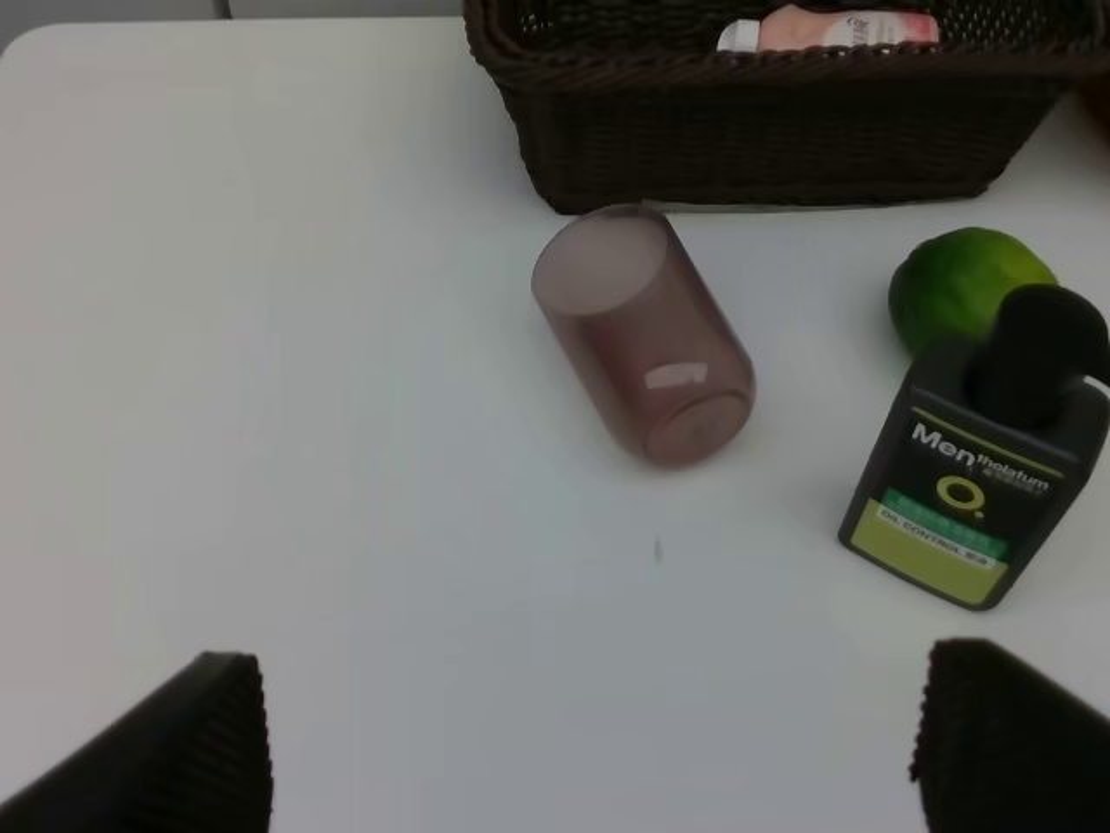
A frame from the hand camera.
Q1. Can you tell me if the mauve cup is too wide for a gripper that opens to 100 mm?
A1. Nope

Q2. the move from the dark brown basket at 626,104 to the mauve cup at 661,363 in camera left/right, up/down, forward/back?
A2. Right 10 mm; down 117 mm; back 62 mm

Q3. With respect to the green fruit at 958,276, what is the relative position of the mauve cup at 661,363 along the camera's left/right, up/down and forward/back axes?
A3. Left 127 mm; down 38 mm; back 41 mm

